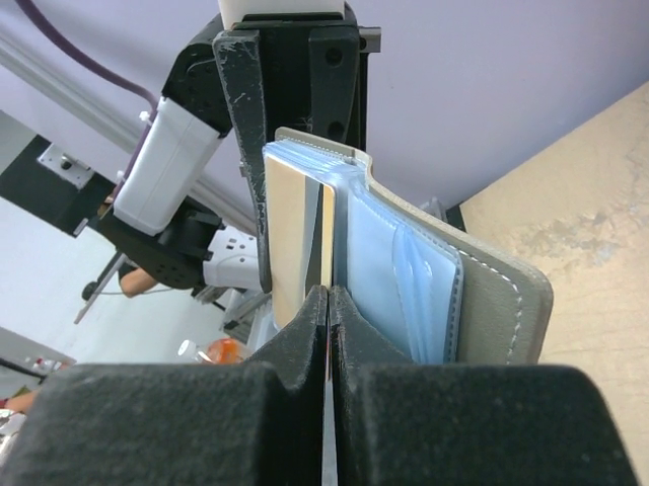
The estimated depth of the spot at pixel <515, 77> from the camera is 563 millimeters.
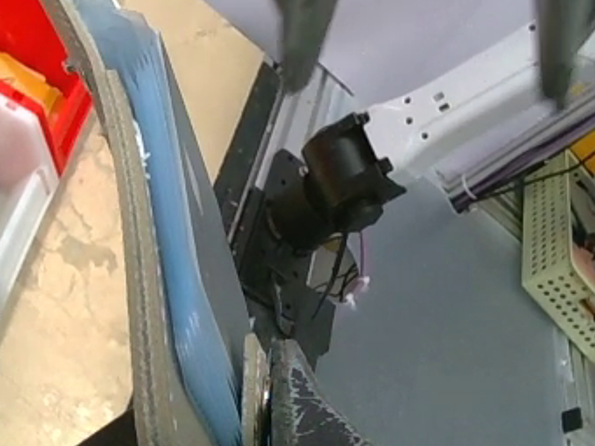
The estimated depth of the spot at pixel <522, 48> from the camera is 540 millimeters.
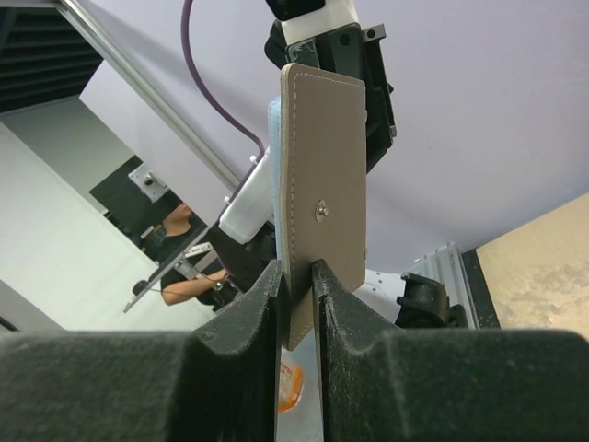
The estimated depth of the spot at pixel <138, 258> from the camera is 3110 millimeters.
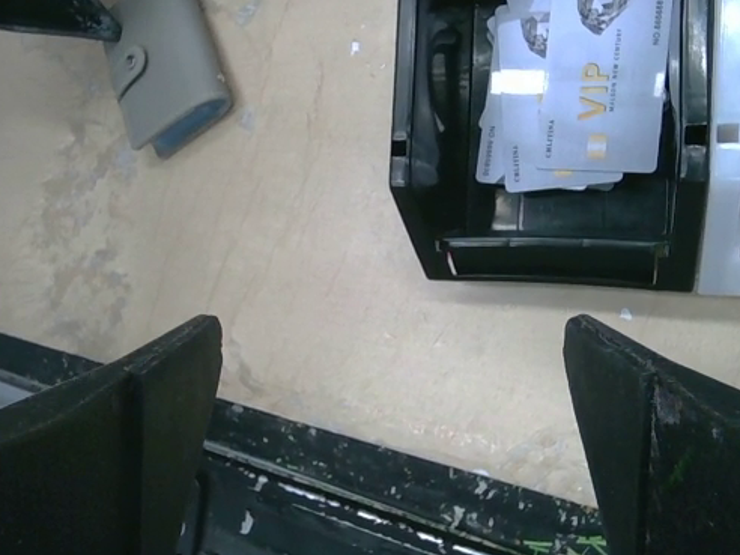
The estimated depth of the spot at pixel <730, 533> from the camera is 75 millimeters.
